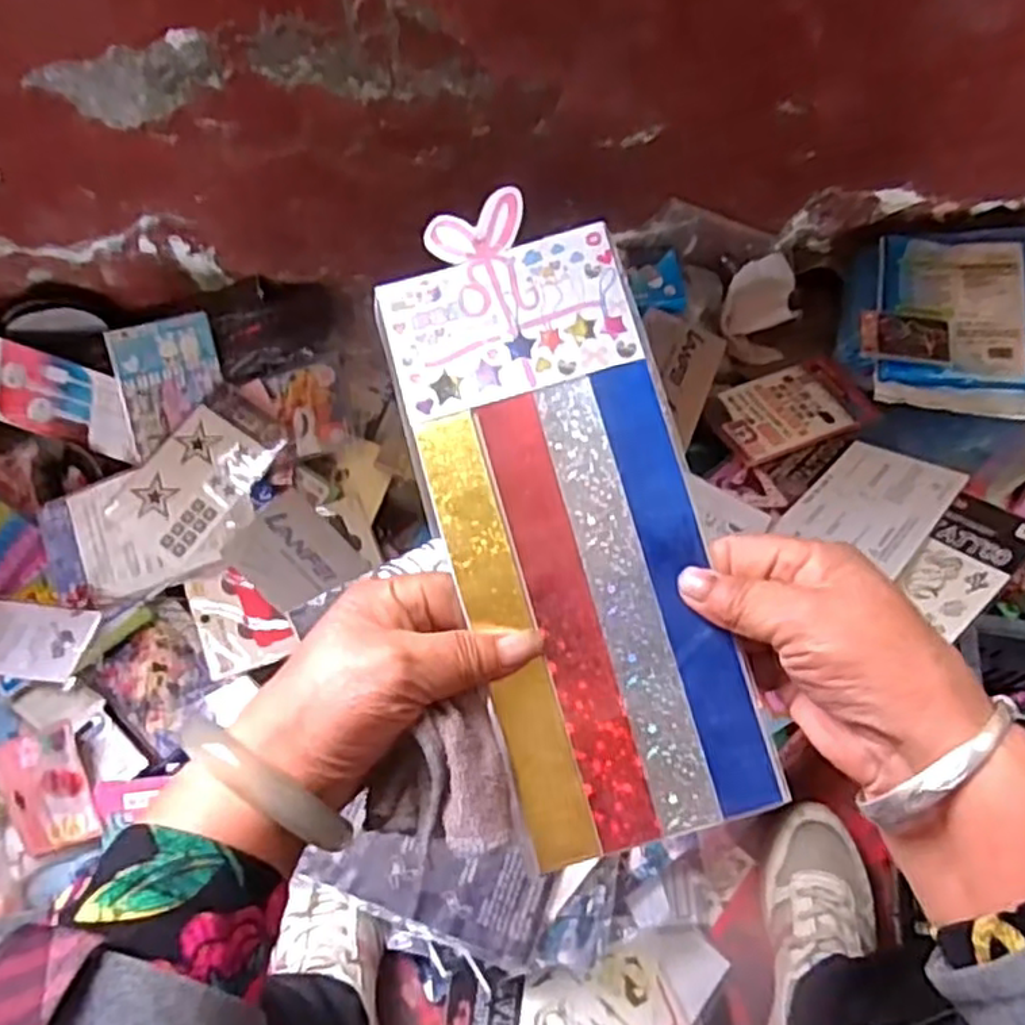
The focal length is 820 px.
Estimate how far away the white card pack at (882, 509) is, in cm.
73.7
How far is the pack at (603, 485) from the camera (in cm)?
33.8
